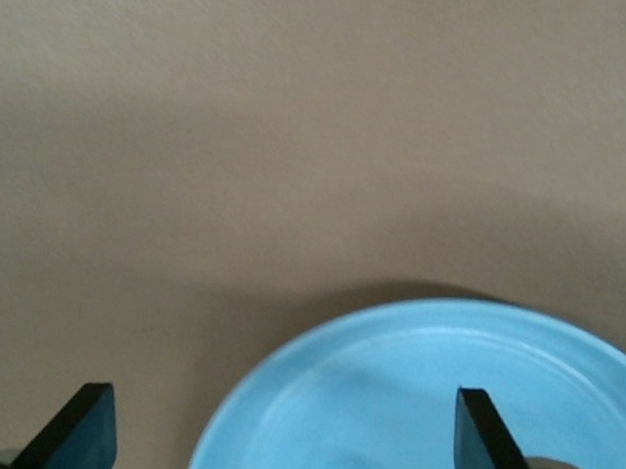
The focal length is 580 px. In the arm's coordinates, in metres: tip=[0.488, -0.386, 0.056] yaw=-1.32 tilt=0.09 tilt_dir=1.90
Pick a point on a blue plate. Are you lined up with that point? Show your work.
Blue plate: at (333, 405)
Spot straight below the gripper: (304, 361)
Gap right in the image ≈ 0.010 m
Gap up in the image ≈ -0.023 m
Image right, in the arm's axes = (cos(yaw), sin(yaw)) = (cos(-1.32), sin(-1.32)) = (0.248, -0.969)
Image up, in the arm's axes = (-sin(yaw), cos(yaw)) = (0.969, 0.248)
Move = gap right × image right + gap up × image up = 0.010 × (0.248, -0.969) + (-0.023) × (0.969, 0.248) = (-0.020, -0.015) m
Target = tip + move = (0.488, -0.386) + (-0.020, -0.015) = (0.468, -0.401) m
Distance to move = √((-0.020)² + (-0.015)²) = 0.025 m
Lined up (within 0.02 m)? 0.025 ≥ 0.02, so no
